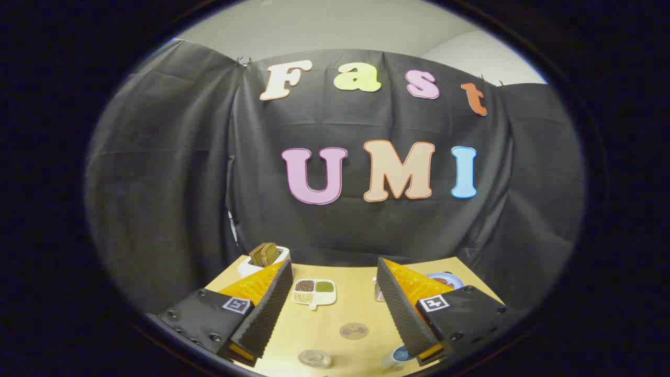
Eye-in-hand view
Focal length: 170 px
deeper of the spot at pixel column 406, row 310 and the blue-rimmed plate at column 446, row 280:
the blue-rimmed plate at column 446, row 280
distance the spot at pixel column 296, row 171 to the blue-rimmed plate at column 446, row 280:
0.88 m
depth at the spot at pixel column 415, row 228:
0.80 m
